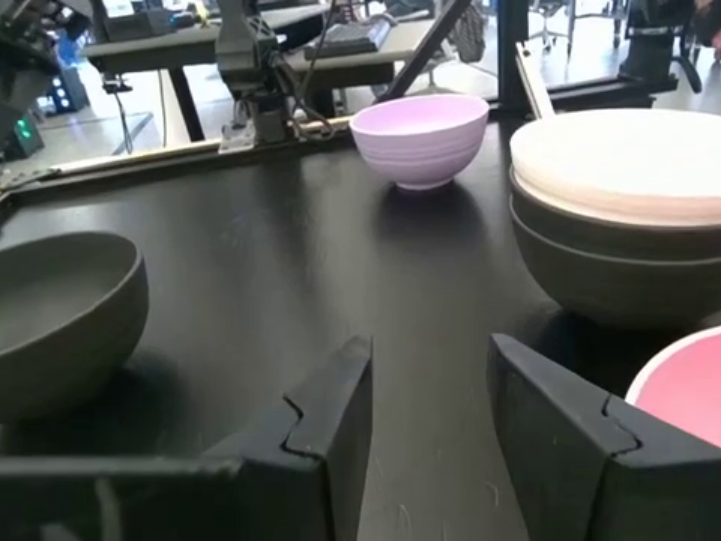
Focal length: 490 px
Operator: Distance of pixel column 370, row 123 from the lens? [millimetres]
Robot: 566 mm
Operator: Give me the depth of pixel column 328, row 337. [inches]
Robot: 13.3 in
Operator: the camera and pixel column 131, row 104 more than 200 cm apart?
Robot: Yep
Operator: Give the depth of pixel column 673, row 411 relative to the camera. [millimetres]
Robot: 177 mm
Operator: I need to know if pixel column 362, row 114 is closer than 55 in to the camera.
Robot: Yep
